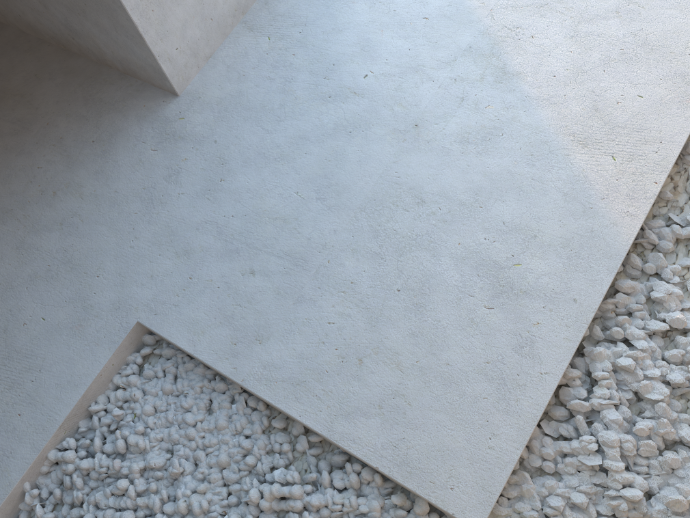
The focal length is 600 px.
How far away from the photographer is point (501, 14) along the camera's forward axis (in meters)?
2.20

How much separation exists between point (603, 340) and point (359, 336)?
697 millimetres

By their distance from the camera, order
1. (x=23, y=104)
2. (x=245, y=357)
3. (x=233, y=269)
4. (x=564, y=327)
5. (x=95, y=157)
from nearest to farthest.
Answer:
(x=564, y=327) < (x=245, y=357) < (x=233, y=269) < (x=95, y=157) < (x=23, y=104)

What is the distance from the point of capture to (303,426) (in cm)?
175

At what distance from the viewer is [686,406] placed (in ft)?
5.21

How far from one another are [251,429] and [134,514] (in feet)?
1.33

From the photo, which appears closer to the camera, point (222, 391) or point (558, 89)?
point (222, 391)

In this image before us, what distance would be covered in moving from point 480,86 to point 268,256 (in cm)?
91

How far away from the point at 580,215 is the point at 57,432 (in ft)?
5.53

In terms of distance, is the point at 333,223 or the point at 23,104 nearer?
the point at 333,223

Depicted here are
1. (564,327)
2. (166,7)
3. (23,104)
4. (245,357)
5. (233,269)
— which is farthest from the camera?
(23,104)

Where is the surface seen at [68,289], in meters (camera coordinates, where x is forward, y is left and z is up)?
(2.00, 0.92, -0.10)

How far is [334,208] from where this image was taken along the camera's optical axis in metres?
1.96

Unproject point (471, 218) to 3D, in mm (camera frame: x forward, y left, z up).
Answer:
(1848, -382, 122)

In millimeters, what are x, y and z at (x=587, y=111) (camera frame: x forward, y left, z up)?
(1950, -760, 461)

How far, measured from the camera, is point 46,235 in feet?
6.97

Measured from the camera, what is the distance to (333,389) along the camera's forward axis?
5.50 ft

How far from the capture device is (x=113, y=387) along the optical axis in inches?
75.1

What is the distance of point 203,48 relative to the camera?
91.7 inches

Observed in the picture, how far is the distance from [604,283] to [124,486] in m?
1.48

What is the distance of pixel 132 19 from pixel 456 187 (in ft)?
3.82

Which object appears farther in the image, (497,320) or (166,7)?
(166,7)

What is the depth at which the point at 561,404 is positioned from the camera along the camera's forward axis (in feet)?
5.41
